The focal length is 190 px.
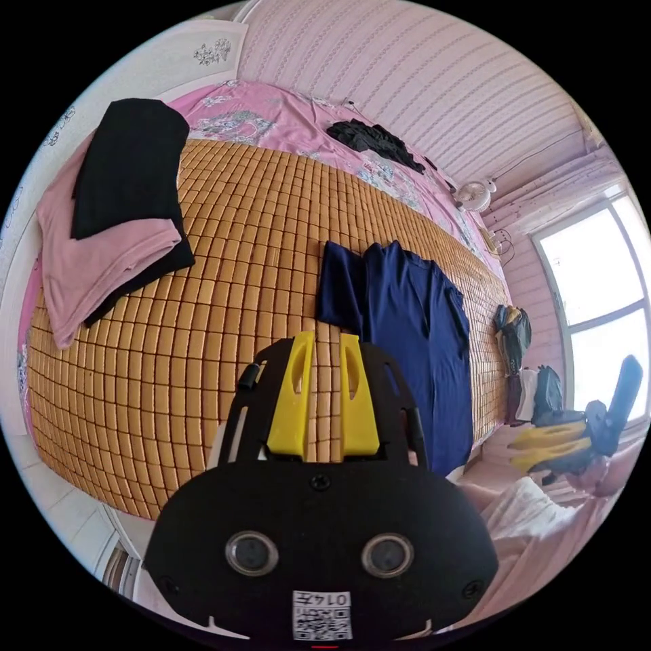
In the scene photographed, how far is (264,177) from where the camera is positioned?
15.41 inches

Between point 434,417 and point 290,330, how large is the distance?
448 mm

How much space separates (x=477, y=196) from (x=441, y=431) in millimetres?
1534

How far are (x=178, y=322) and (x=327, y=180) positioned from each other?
565mm

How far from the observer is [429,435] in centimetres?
42.4

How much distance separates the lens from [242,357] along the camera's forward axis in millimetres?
290

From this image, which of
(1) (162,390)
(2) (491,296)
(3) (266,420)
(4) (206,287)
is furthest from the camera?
(2) (491,296)

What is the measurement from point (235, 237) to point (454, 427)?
30.90 inches

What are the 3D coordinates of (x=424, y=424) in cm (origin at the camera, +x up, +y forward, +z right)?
(-23.6, 42.2, 24.8)

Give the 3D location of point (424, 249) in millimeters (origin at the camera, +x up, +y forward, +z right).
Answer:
(311, 623, 363)

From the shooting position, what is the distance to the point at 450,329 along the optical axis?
22.32 inches

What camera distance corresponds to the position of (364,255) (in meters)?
0.43

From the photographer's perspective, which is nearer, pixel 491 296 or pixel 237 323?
pixel 237 323

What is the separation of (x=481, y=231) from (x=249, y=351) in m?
1.98

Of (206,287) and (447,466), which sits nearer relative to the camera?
(206,287)

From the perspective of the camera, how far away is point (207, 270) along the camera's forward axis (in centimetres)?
29.3

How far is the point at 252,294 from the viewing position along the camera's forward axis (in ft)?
1.05

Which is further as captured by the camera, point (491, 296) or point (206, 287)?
point (491, 296)

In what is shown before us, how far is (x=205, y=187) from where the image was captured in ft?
1.03

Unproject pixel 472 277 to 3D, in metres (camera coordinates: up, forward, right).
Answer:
(0.288, 0.803, 0.754)

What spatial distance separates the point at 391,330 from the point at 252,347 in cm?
30.9

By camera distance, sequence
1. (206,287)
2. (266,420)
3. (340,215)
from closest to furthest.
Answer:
(266,420)
(206,287)
(340,215)

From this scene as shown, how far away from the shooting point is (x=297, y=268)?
368 mm
